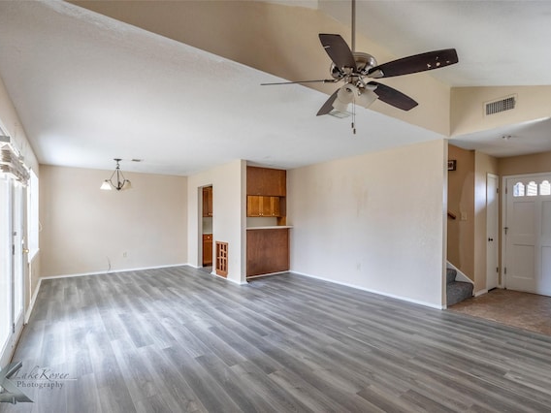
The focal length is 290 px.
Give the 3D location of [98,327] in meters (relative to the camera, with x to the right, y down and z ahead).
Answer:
(-2.11, 1.45, 3.55)

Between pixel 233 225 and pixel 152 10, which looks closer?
pixel 152 10

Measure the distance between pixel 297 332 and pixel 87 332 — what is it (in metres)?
2.40

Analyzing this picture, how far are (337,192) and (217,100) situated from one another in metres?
3.48

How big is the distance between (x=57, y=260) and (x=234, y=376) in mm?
5780

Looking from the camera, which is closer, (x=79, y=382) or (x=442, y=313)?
(x=79, y=382)

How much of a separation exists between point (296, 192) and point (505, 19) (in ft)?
15.9

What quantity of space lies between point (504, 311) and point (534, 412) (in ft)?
8.02

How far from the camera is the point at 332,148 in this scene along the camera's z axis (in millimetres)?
4798

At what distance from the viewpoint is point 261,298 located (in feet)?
15.4

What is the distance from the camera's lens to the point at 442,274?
401 centimetres

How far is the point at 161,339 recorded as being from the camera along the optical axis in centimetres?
317

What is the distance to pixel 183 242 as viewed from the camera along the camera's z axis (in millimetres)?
7898

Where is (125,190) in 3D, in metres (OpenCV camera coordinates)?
(-3.58, -0.38, 7.09)

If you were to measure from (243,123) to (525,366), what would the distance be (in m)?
3.66

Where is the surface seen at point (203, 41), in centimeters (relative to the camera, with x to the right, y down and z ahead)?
(-48, -112, 197)

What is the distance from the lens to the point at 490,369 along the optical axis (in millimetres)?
2427

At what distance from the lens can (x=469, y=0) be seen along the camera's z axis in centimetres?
211

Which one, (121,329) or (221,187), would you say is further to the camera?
(221,187)

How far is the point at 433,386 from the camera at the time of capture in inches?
87.2

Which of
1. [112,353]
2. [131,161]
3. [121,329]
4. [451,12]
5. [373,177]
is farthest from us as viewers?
[131,161]

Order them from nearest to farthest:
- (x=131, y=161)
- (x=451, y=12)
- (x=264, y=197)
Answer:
(x=451, y=12)
(x=131, y=161)
(x=264, y=197)

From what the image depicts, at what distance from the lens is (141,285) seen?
561 cm
